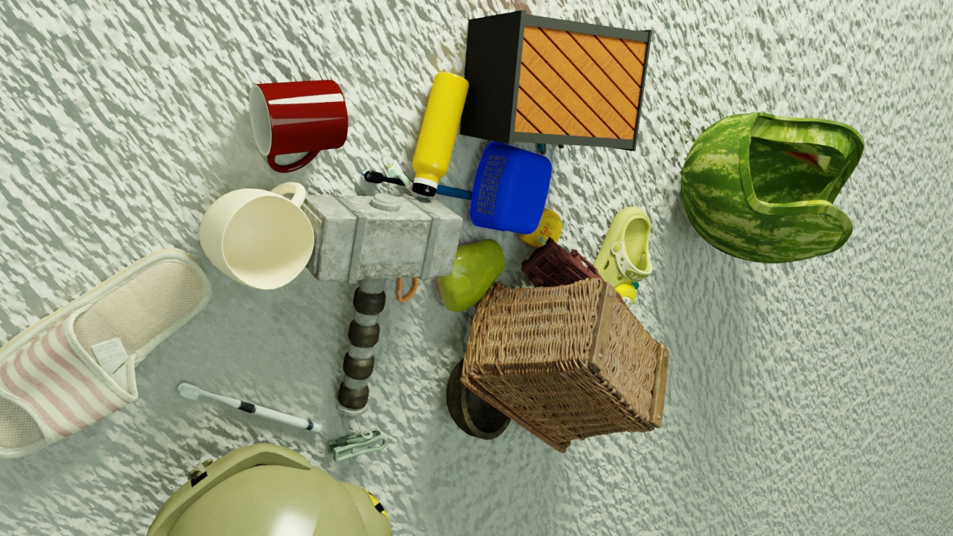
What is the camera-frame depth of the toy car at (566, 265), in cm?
98.0
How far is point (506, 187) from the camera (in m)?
0.87
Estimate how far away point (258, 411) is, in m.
0.80
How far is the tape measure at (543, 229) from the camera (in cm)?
96.7
